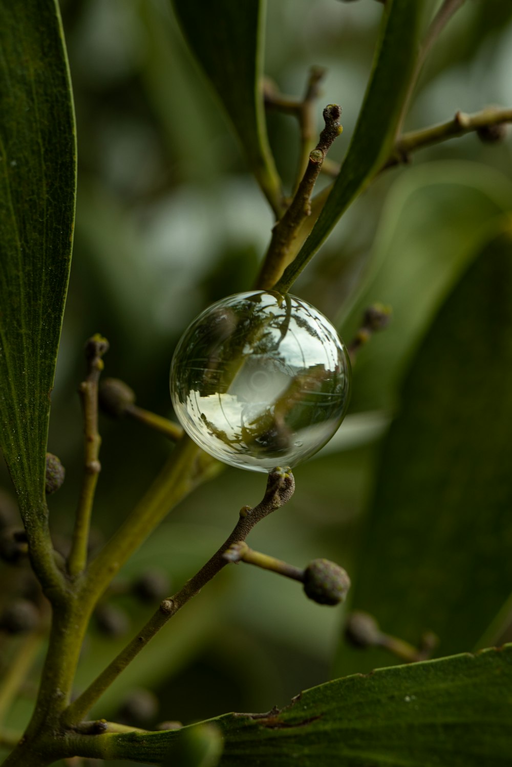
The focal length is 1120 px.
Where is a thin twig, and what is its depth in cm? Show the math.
Pixel: (190, 590)
Endpoints: (65, 722), (291, 473)
Apparent span = sqrt((291 - 65)**2 + (722 - 473)**2) = 336 px
Physical span ~ 4.4 cm
Depth = focal length * physical span / apparent span = 1120 * 4.4 / 336 = 14.7 cm
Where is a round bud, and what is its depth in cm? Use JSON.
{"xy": [325, 582], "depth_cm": 16.8}
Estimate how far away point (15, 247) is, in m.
0.154
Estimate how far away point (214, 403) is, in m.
0.155
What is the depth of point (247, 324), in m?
0.154
